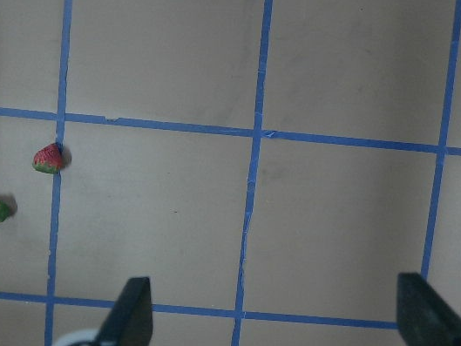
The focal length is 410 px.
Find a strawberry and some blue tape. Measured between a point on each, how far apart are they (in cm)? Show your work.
Strawberry: at (46, 161), depth: about 47.3 cm
Blue tape: at (428, 257), depth: about 52.4 cm
Gap across the image: about 48.7 cm
Depth gap = 52.4 - 47.3 = 5.1 cm
Total distance = sqrt(gap across the image^2 + depth gap^2) = sqrt(48.7^2 + 5.1^2) = 49.0 cm
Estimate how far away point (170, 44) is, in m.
0.494
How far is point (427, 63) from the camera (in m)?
0.503
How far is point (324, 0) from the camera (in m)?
0.494
